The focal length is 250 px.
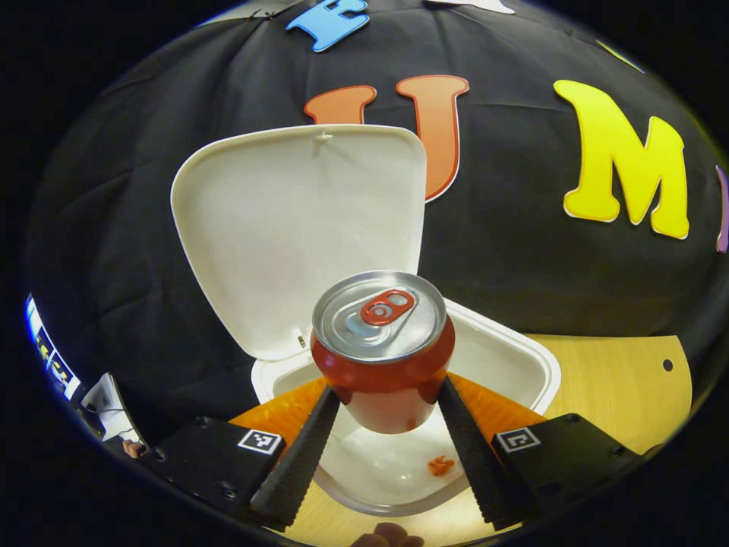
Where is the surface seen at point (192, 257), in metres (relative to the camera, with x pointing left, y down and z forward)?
(0.101, -0.011, 0.116)

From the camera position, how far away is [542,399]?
0.103 m

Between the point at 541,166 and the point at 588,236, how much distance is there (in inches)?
5.86

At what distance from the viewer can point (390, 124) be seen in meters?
0.323

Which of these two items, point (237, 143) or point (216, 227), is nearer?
point (237, 143)

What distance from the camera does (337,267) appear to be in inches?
7.20

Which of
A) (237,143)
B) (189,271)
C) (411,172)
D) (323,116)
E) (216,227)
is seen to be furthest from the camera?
(189,271)

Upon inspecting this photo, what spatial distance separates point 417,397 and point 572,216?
0.374 m

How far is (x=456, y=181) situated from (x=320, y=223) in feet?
0.870

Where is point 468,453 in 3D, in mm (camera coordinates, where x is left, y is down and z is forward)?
(-39, 83, 65)

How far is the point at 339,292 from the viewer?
0.340 ft

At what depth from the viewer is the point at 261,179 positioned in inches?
4.68

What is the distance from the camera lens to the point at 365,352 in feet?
0.272

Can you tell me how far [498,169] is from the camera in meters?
0.288

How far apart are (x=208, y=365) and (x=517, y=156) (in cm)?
92.6

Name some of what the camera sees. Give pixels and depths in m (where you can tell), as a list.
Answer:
- small orange scrap (440, 464)
- red pop can (383, 365): 0.082 m
- white garbage bin (517, 357): 0.151 m

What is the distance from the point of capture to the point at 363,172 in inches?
6.06

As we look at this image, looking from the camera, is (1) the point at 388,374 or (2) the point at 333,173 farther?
(2) the point at 333,173
